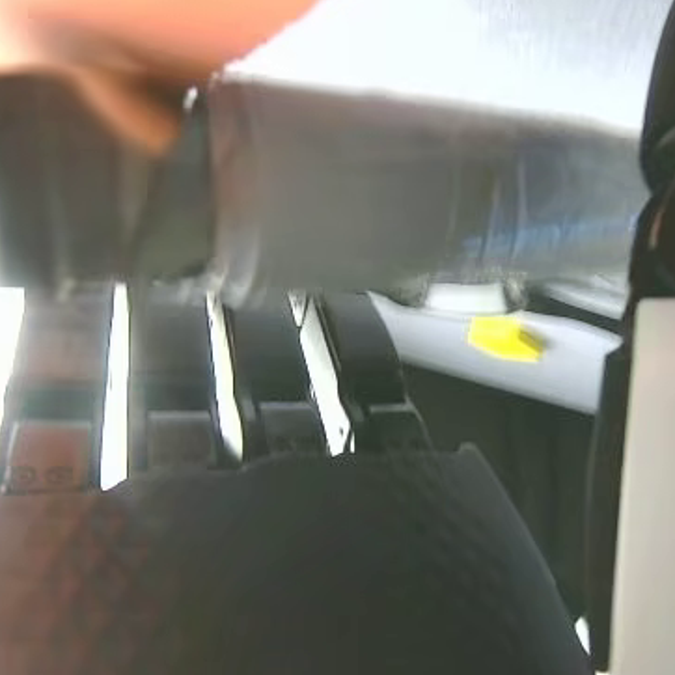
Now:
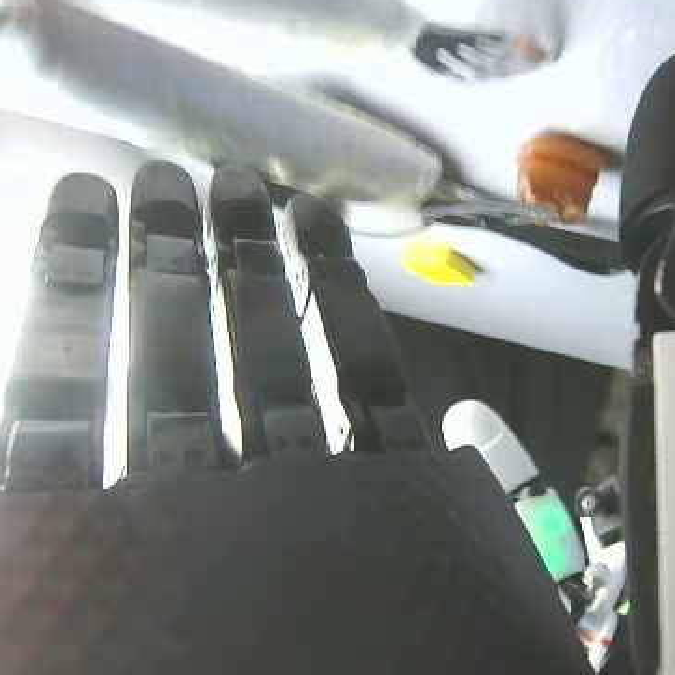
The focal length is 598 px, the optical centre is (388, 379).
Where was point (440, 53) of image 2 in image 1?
hidden
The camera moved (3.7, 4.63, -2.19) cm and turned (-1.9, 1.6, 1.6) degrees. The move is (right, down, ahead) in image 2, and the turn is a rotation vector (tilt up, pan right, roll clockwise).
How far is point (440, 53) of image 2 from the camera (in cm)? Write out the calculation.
Match in image 1: hidden, so can't triangulate
Depth by eye ≈ 25.0 cm
